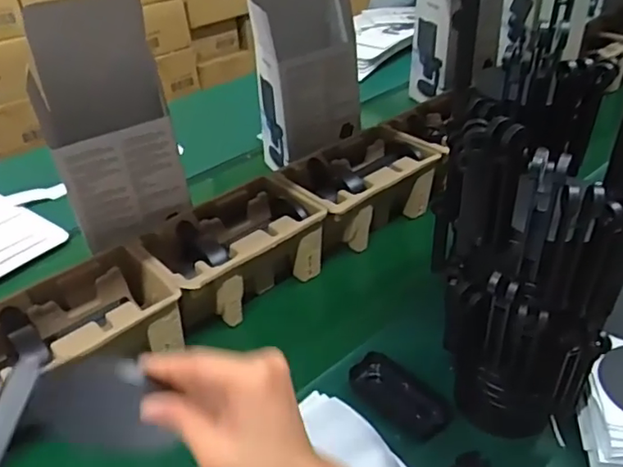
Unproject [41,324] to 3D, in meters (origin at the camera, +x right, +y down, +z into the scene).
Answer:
(-0.297, 0.100, 0.629)

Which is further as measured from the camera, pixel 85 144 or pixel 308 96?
pixel 308 96

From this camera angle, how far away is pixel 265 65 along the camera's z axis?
36.40 inches

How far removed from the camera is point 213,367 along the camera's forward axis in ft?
1.11

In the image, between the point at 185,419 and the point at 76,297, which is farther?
the point at 76,297

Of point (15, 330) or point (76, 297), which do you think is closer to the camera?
point (15, 330)

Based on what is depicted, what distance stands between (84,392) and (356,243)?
16.08 inches

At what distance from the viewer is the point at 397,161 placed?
2.763ft

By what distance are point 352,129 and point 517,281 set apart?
24.05 inches

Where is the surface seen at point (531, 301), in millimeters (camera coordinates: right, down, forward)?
(178, 55, 462)

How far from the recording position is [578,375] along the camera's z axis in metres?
0.49

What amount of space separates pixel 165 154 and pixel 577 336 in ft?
1.75

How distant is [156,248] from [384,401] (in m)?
0.34

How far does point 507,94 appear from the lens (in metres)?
0.51

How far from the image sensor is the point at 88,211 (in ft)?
2.37

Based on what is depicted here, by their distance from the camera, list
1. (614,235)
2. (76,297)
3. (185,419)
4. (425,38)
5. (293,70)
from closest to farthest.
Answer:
(185,419), (614,235), (76,297), (293,70), (425,38)

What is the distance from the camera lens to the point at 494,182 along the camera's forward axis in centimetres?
41.9

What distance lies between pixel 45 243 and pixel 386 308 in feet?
1.78

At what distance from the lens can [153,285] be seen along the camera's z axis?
69.3cm

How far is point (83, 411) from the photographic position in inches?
24.26

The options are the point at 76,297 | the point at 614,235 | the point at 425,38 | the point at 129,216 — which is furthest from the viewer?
the point at 425,38

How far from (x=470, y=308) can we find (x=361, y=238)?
0.35m

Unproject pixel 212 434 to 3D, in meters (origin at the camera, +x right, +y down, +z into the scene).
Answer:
(-0.058, 0.118, 0.337)
